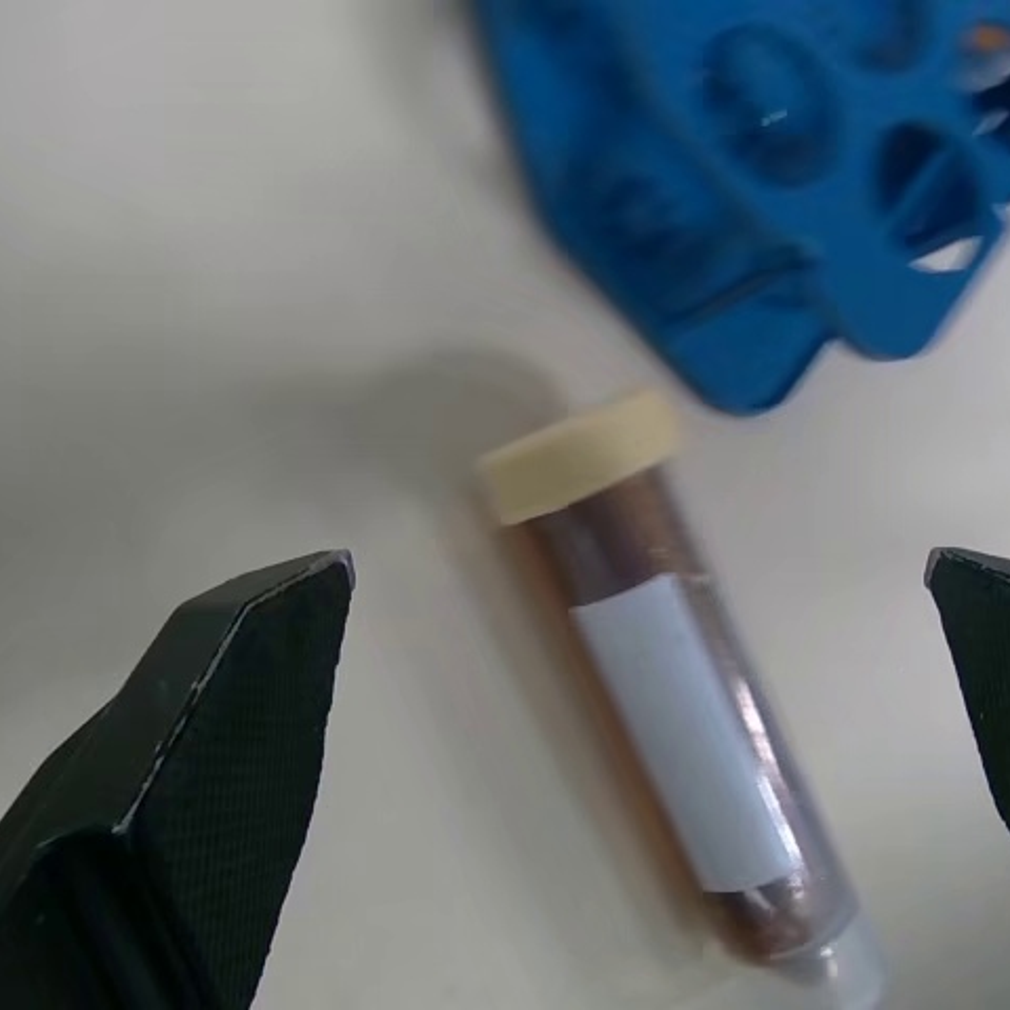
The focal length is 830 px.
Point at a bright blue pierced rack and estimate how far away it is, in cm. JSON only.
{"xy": [781, 177], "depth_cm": 14.7}
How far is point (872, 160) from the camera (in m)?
0.15
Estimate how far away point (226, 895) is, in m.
0.07
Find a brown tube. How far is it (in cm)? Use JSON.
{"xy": [579, 485], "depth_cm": 14.3}
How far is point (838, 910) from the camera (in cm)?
16.3
